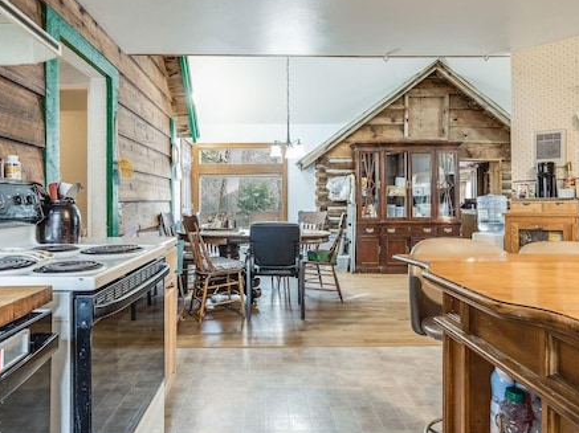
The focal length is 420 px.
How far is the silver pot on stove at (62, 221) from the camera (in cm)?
183.4
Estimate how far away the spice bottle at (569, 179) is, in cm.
348.0
